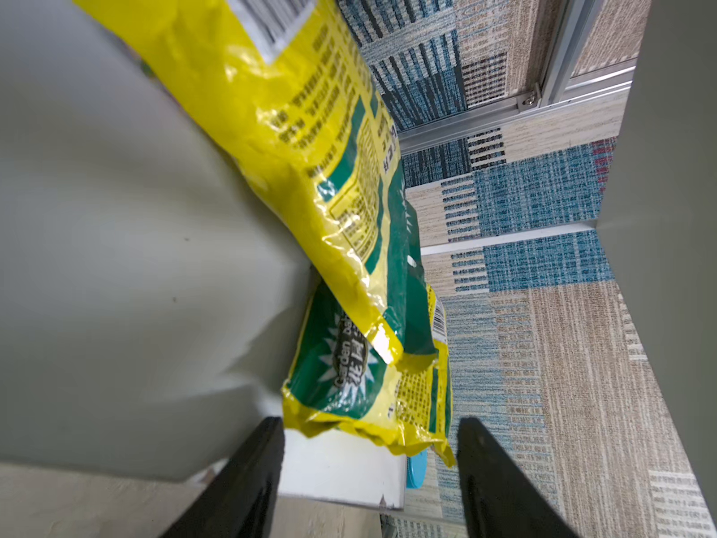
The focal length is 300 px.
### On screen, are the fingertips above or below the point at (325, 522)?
above

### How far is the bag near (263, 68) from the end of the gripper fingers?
9.9 cm

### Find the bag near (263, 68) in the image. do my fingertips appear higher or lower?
lower

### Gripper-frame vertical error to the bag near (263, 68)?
up by 9.4 cm

